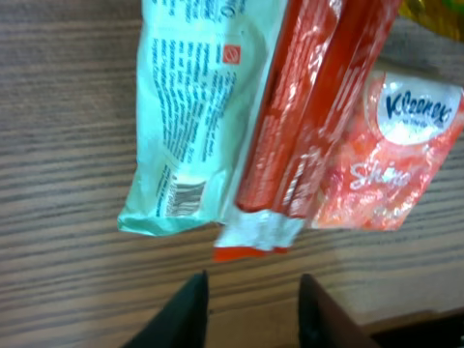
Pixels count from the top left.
1. Is the package @ x=407, y=122 leftwards compared to the claw? Yes or no?
no
2. depth of the package @ x=407, y=122
Reply in plain English.
The camera is separated from the package @ x=407, y=122 by 120mm.
3. Point the gripper at the package @ x=407, y=122: going by the camera picture, up or down? Reply in plain English.
The gripper, to aim squarely at the package @ x=407, y=122, must move in the image up.
